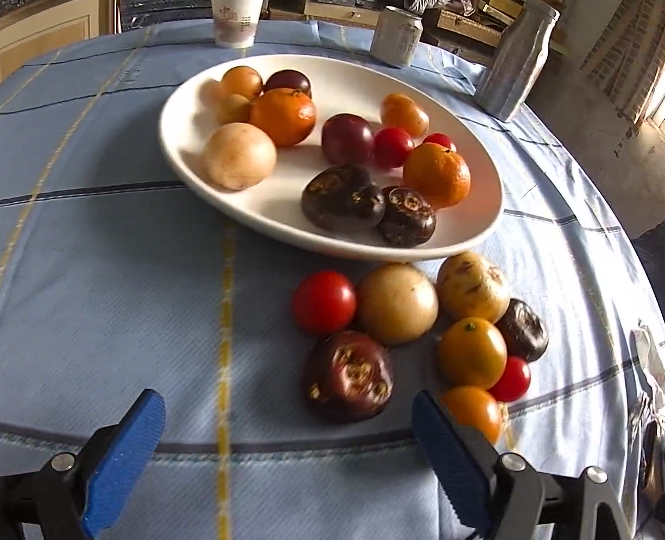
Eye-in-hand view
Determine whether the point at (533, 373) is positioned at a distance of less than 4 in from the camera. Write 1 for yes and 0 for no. 0
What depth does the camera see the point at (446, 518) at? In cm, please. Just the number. 12.5
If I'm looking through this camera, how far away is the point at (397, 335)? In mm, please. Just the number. 154
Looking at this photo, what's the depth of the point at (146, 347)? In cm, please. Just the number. 13.9
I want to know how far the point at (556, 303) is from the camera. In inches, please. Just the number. 9.0
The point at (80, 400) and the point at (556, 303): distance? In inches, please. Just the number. 12.8
